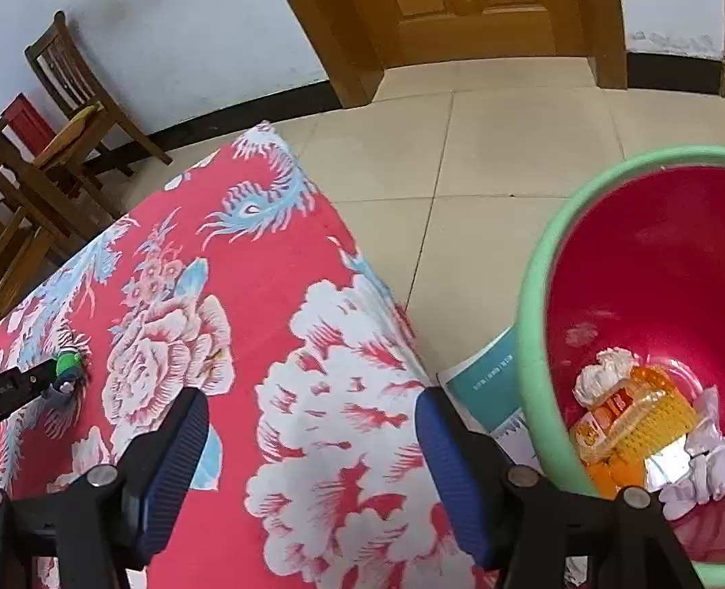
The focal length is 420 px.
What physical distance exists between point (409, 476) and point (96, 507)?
0.118 metres

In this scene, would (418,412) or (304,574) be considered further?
(304,574)

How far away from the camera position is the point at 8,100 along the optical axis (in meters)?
1.576

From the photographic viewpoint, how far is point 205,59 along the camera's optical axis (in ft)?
4.310

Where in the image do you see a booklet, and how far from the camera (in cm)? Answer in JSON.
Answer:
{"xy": [490, 387], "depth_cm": 43.0}

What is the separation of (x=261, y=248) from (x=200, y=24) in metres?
1.388

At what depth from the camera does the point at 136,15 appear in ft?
3.739

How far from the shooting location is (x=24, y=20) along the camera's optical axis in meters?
1.109

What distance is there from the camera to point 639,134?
0.869 metres

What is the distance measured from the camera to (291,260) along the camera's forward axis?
9.49 inches

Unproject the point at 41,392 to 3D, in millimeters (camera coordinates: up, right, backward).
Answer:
(-73, -229, -231)

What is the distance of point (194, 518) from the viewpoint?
167 millimetres

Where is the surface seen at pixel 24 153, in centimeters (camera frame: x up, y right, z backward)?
(79.6, -184.8, -166.0)

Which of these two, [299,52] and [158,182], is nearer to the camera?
[299,52]

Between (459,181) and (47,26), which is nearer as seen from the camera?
(459,181)

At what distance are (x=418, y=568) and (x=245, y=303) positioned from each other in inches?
6.65

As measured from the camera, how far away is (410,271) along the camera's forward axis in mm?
912

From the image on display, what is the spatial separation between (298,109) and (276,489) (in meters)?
1.511
